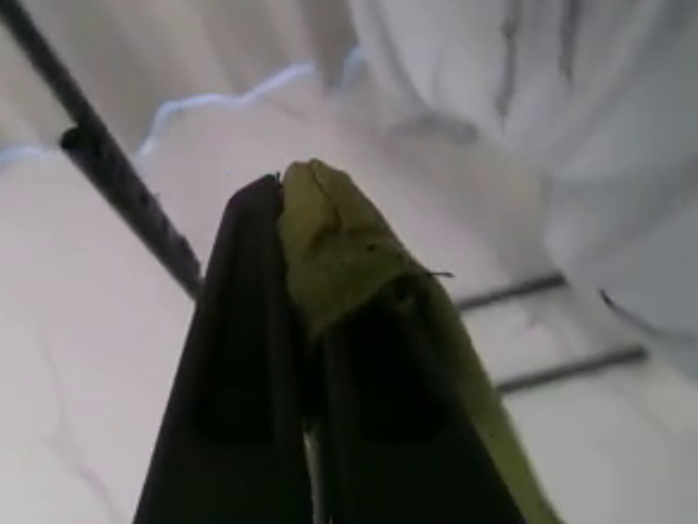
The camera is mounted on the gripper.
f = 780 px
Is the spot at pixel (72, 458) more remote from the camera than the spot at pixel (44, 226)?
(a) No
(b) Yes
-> a
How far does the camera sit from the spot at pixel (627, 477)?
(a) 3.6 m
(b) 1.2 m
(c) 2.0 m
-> b
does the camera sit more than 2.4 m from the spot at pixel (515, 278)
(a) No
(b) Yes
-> a
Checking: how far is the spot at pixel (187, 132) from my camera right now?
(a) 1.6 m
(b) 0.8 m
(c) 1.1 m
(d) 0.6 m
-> a
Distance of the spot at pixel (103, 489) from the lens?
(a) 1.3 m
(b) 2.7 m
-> a
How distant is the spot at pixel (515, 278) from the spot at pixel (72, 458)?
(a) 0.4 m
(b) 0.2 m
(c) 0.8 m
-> c
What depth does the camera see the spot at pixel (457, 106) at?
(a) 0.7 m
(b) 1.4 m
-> a
